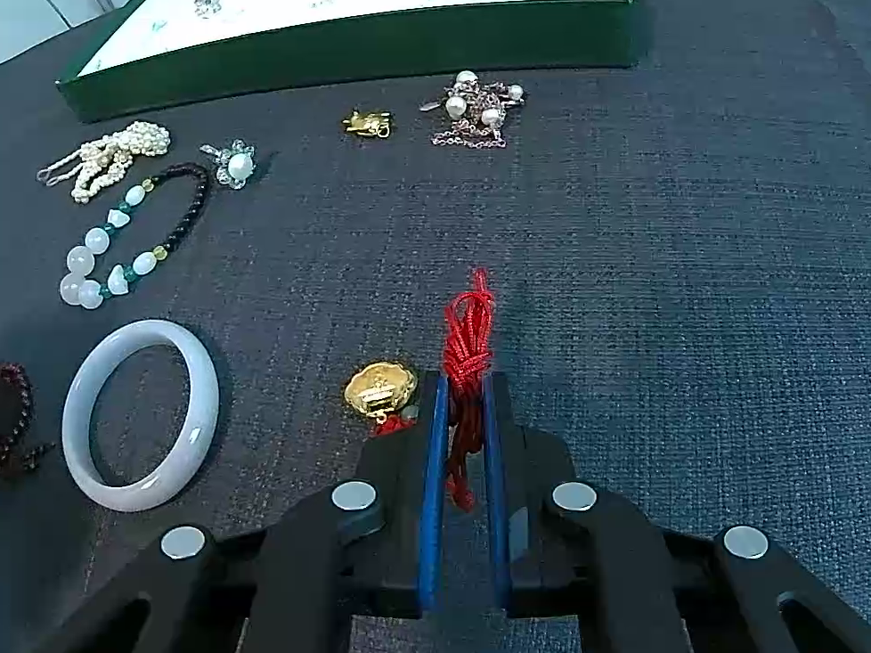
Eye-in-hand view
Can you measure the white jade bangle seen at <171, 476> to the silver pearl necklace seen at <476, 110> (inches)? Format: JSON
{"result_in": 7}
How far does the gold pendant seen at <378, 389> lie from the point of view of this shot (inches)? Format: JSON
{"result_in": 6}
